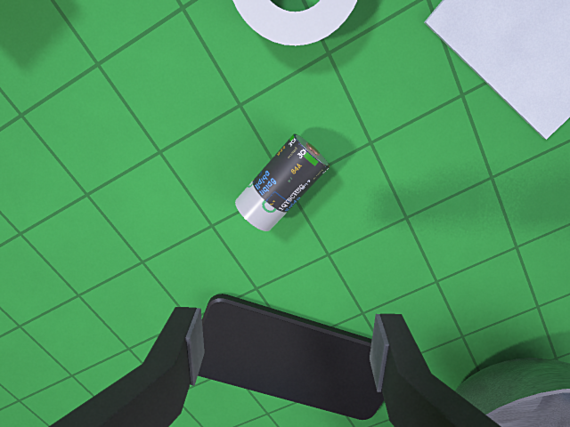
Centering the claw on the battery means moving it 4 millimetres left and 29 millimetres up.
Per the wrist feed, pointing the jaws at the phone needs a move down.
From the end effector fingertips to the tile it is 178 millimetres.
To point right at pixel column 190, row 188, I need to shift 59 millimetres left and 18 millimetres up.
Per the wrist feed, pointing the jaws at pixel column 264, row 358 needs a move down.
The lateral offset of pixel column 541, row 282 from the gripper fingertips is 166 millimetres right.
Along the gripper's pointing direction, the battery lies ahead of the fingertips by 79 millimetres.
